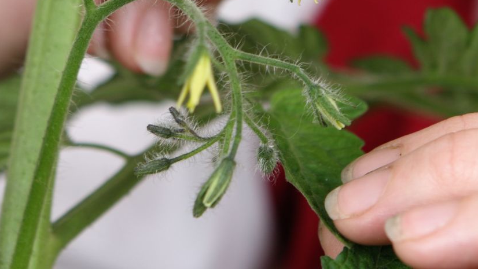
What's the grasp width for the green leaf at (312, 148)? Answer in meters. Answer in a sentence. Edge to edge, the green leaf at (312, 148) spans 0.020 m.
